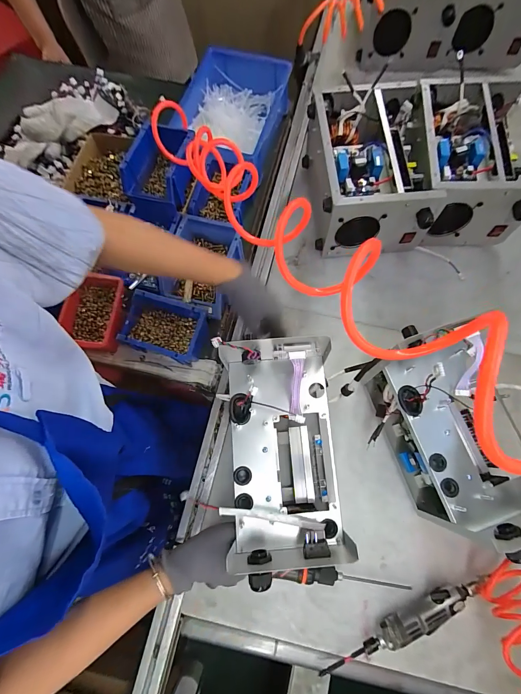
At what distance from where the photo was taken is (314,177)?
77.7cm

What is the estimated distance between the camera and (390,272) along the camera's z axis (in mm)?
662

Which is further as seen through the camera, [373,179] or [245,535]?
[373,179]

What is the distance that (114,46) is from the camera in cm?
115.1

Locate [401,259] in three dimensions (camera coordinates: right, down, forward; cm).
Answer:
(31.4, -18.2, 67.4)

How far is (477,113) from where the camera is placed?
2.096 feet

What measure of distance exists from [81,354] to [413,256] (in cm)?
66.5

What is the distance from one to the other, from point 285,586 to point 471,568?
32.5cm

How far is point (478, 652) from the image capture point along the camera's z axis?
1.386 ft

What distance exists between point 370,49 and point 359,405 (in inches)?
36.01

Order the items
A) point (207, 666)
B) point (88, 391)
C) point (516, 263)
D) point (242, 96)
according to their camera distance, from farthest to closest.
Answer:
point (207, 666)
point (242, 96)
point (516, 263)
point (88, 391)

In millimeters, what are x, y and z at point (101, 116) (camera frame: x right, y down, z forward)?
(-378, -542, 836)

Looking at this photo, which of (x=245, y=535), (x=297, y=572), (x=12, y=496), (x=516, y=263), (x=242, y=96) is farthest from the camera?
(x=242, y=96)

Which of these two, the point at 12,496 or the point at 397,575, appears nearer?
the point at 12,496

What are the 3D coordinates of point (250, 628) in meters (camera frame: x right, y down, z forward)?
(-0.018, 0.482, 0.454)

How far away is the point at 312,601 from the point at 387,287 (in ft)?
2.05

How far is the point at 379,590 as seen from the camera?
45.7cm

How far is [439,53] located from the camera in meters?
0.84

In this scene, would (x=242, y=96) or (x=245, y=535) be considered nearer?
(x=245, y=535)

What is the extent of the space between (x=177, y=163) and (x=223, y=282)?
311 millimetres

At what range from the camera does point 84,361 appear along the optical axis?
0.34 m

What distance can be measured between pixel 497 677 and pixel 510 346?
0.59m

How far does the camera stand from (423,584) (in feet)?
1.48
